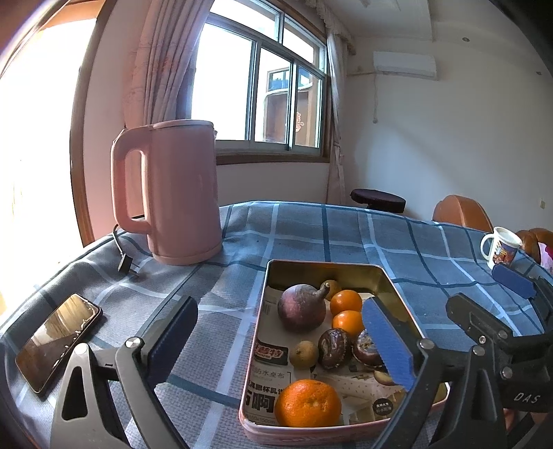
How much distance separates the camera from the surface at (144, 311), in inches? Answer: 8.1 inches.
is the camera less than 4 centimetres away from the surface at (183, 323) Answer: No.
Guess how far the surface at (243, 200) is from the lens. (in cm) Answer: Depth: 146.2 centimetres.
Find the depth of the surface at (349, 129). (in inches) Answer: 92.9 inches.
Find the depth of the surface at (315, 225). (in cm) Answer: Estimated at 42.4 centimetres.
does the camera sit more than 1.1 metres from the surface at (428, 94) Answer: Yes.
